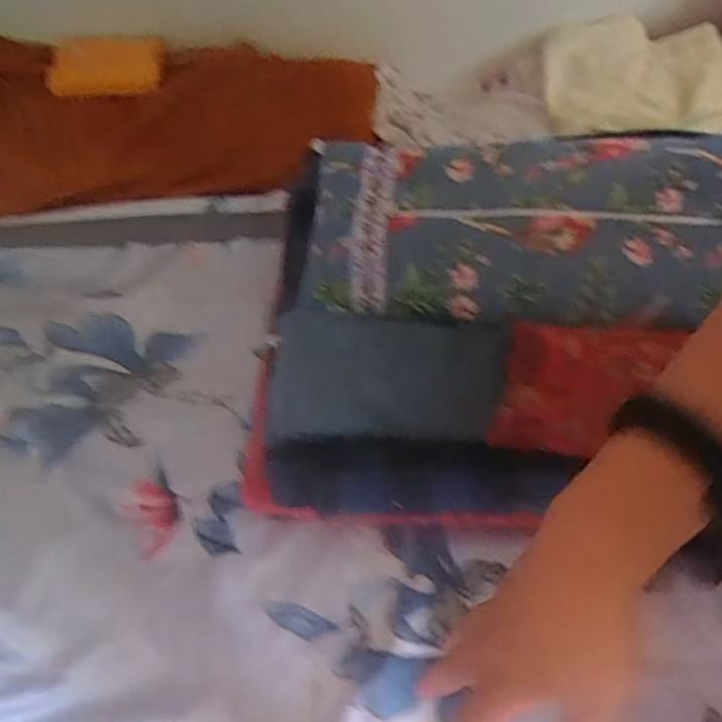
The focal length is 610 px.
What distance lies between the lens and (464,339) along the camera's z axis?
48.3cm

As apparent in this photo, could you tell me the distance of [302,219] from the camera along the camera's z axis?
56.9 cm

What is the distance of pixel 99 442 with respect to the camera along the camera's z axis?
58.9cm

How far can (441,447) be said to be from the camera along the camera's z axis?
488 millimetres

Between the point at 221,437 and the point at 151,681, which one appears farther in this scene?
the point at 221,437

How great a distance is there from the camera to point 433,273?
49.9cm

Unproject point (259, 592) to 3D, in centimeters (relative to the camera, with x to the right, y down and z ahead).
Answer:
(-8.8, 20.1, 53.3)

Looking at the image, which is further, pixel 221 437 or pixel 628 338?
pixel 221 437

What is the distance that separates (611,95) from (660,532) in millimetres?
490

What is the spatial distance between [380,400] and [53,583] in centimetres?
33.3

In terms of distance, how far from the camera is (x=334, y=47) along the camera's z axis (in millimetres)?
752

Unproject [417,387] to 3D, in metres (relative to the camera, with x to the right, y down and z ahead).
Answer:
(0.045, 0.021, 0.482)

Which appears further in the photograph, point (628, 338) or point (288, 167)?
point (288, 167)

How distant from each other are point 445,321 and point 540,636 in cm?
25.5

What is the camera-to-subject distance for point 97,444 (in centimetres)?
58.8

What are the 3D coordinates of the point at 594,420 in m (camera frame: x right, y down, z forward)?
(0.170, 0.044, 0.447)

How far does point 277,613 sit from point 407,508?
0.15 metres

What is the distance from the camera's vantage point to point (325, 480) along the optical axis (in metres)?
0.50

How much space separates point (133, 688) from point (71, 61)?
64.4 cm

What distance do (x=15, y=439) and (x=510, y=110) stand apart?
0.64 m

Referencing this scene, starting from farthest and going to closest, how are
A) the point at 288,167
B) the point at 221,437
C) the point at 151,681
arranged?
the point at 288,167 → the point at 221,437 → the point at 151,681

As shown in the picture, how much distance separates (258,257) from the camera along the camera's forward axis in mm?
669

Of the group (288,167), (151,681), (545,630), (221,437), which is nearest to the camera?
(545,630)
